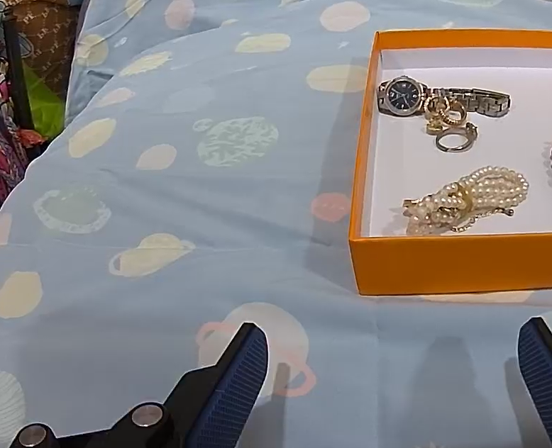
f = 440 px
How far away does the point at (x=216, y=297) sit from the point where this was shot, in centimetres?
18.1
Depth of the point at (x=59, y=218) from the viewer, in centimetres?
25.4
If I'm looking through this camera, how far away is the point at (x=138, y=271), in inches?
8.0
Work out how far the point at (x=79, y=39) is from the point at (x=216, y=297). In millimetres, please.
537
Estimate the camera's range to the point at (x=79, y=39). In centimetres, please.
54.7
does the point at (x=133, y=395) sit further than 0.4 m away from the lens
No.
